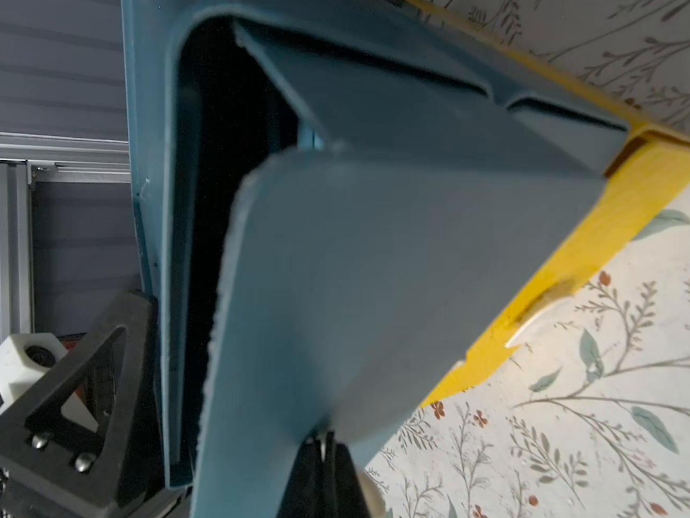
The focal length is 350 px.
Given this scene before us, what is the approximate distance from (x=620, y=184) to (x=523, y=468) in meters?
0.202

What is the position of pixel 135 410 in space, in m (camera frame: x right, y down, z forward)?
(-0.086, 0.058, 0.140)

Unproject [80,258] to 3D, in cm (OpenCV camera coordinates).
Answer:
(-37.6, -0.1, 48.3)

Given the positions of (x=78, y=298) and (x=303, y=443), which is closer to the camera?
(x=303, y=443)

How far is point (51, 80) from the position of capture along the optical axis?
0.374 m

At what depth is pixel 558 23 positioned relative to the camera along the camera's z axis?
0.218 meters

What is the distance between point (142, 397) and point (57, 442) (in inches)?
1.39

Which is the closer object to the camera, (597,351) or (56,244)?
(597,351)

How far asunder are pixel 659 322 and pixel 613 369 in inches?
1.36

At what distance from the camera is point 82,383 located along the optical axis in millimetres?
159

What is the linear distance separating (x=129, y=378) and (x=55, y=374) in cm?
3.5

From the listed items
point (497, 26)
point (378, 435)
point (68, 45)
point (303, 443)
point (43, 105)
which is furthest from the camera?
point (43, 105)

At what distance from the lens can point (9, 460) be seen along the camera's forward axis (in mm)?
129

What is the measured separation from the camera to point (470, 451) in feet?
0.967

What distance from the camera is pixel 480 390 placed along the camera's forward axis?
0.281m

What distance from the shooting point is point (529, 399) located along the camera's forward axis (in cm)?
24.7

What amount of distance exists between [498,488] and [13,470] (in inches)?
11.64

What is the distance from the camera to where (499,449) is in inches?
10.65

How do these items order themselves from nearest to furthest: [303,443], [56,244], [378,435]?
[303,443]
[378,435]
[56,244]

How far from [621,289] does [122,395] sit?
9.85 inches

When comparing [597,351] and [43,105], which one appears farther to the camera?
[43,105]

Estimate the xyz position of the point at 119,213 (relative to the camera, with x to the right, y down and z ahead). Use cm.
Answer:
(-34.1, -6.4, 51.7)

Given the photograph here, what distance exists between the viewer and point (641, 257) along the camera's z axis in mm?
190
